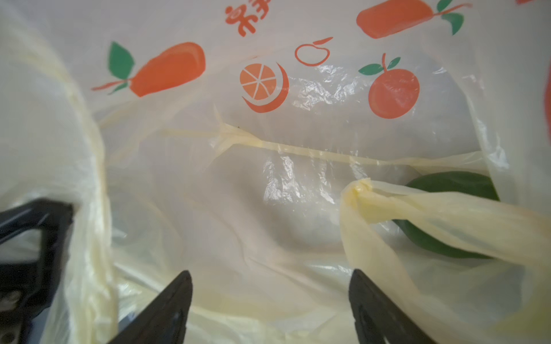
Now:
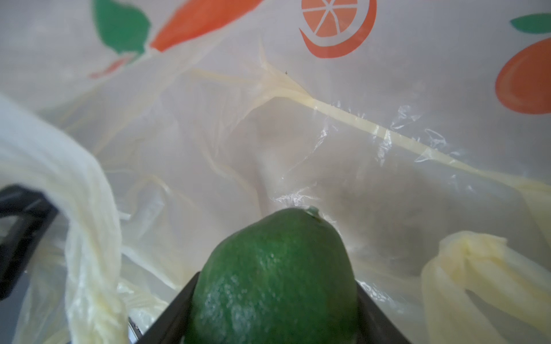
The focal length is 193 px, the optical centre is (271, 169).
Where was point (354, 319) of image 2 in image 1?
on the gripper
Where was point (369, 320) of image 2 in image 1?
on the gripper
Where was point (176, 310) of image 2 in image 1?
on the gripper
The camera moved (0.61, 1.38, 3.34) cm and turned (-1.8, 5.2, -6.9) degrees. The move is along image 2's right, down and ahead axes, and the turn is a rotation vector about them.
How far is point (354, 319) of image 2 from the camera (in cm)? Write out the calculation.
Same point in image 1: it moves with the camera, so can't triangulate
Estimated depth ≈ 7.0 cm
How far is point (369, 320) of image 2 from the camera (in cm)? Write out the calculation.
Same point in image 1: it moves with the camera, so can't triangulate
Estimated depth ≈ 6.4 cm
